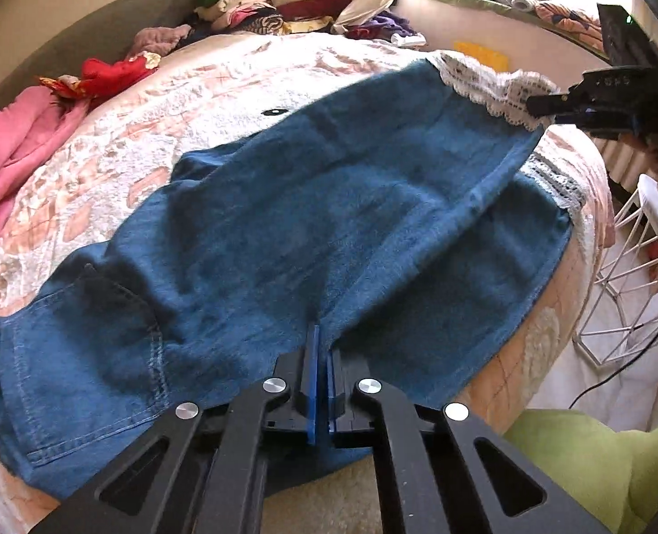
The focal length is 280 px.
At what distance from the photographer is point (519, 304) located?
133 mm

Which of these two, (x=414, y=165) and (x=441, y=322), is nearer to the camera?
(x=441, y=322)

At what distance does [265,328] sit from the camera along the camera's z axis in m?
0.126

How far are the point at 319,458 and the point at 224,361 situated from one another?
6.0cm

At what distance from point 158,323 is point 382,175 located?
15.4 cm

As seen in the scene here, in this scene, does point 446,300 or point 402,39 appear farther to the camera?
point 402,39

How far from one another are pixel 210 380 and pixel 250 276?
0.184ft

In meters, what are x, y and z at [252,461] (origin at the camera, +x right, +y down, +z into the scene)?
(-0.016, 0.041, 0.047)

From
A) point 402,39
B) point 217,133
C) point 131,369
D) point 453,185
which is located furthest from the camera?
point 402,39

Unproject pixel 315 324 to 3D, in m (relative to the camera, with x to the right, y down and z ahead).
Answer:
(-0.006, 0.026, 0.123)

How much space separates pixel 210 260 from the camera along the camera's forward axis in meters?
0.138

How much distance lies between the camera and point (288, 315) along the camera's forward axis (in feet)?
0.426

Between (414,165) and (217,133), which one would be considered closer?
(414,165)

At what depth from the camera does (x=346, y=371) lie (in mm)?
88

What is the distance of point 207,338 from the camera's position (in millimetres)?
119

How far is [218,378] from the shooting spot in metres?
0.110

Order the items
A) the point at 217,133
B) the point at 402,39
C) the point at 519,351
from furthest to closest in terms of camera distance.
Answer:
the point at 402,39 > the point at 217,133 > the point at 519,351

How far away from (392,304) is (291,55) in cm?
54.4

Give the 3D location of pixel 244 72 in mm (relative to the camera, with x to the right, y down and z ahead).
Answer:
(-143, -338, 380)

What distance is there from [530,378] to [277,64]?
0.554 metres

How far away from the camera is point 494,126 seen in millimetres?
175

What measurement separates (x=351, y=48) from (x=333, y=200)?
1.574ft

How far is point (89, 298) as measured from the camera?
0.111m
